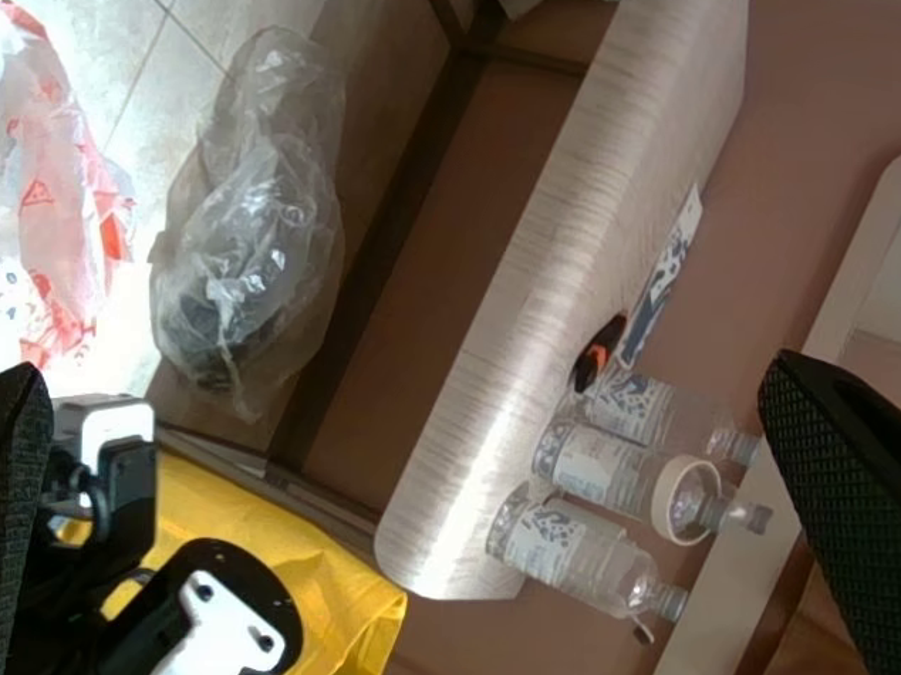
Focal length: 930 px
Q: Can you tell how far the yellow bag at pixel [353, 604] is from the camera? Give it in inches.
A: About 32.6 inches.
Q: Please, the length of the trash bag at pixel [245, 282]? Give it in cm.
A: I'd guess 36.8 centimeters.
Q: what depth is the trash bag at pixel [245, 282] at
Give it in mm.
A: Depth: 853 millimeters.
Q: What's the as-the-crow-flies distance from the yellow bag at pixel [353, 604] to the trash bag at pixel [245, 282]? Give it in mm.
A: Around 310 millimeters.
